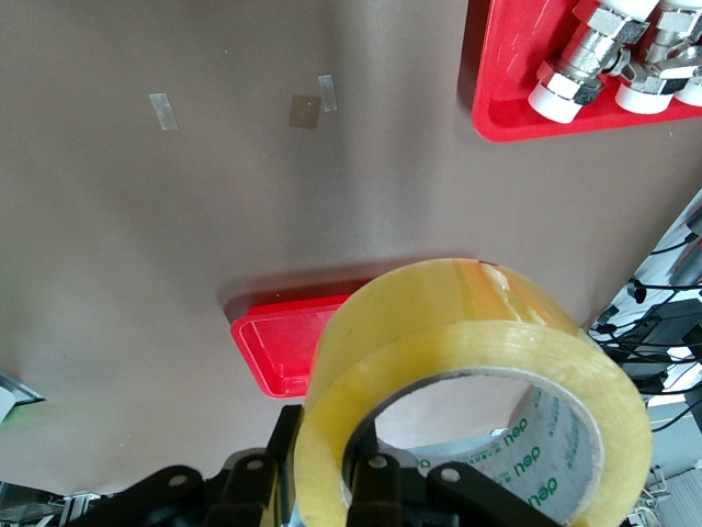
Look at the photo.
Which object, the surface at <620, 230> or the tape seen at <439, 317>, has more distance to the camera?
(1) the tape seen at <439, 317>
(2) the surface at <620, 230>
2
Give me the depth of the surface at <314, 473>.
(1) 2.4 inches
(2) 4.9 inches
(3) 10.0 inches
2
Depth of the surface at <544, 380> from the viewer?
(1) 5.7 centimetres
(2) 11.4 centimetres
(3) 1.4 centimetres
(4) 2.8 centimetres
2
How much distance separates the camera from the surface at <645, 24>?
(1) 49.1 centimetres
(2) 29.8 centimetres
2
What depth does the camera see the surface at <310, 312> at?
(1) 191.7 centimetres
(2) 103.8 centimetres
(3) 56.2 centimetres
3
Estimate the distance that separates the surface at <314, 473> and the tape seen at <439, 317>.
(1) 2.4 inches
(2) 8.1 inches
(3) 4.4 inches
1
